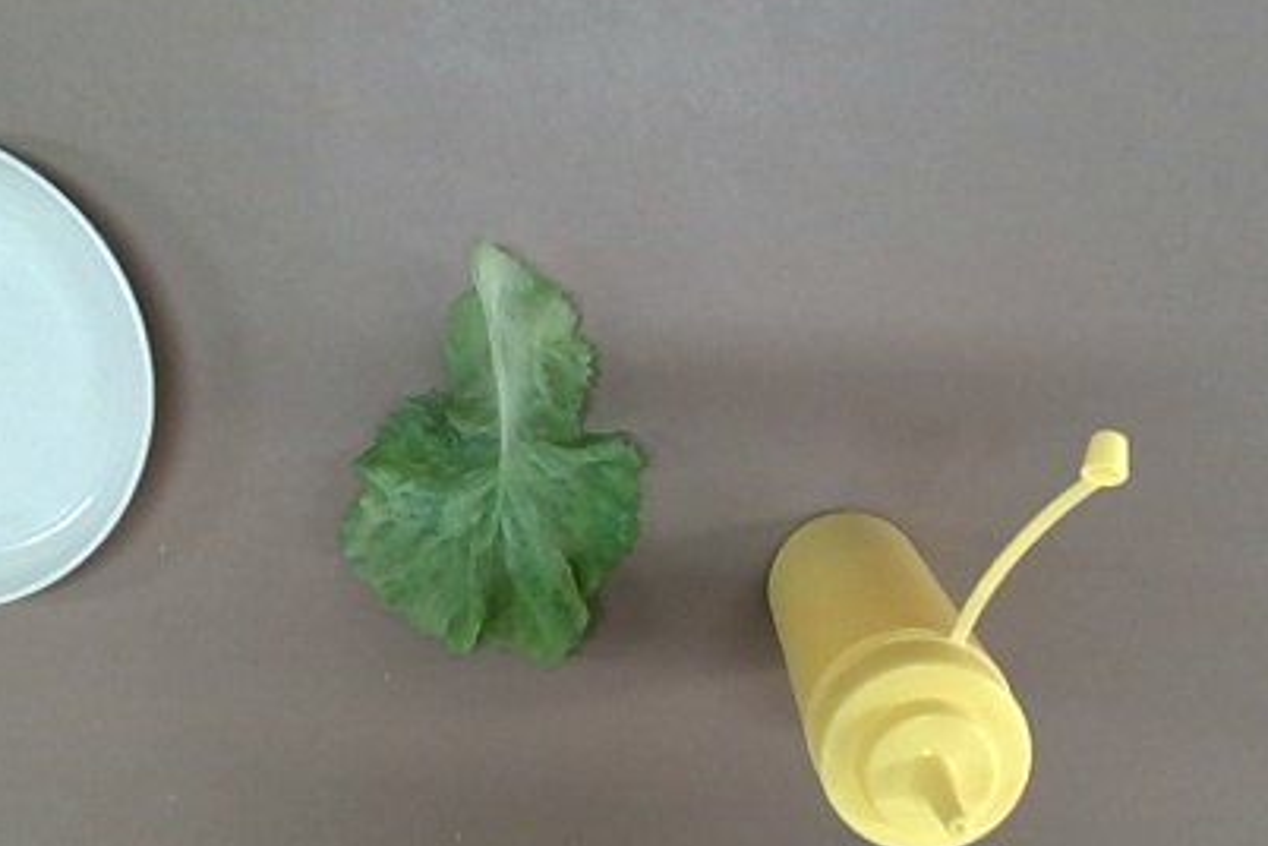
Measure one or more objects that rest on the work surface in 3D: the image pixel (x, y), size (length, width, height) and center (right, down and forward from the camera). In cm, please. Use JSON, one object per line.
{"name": "green lettuce leaf", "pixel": [484, 509], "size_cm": [15.4, 11.2, 2.9], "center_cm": [-4.9, 2.3, 49.4]}

